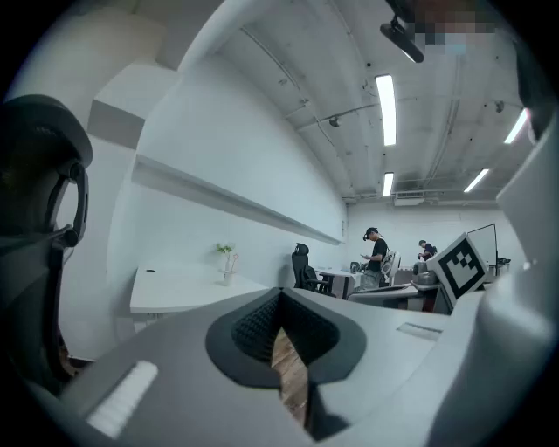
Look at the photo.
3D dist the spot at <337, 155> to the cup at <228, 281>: 2.83 m
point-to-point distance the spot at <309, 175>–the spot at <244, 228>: 1.64 m
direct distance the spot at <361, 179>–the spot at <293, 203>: 3.01 m
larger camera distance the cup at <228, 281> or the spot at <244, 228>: the spot at <244, 228>
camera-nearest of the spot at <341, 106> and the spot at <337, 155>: the spot at <341, 106>
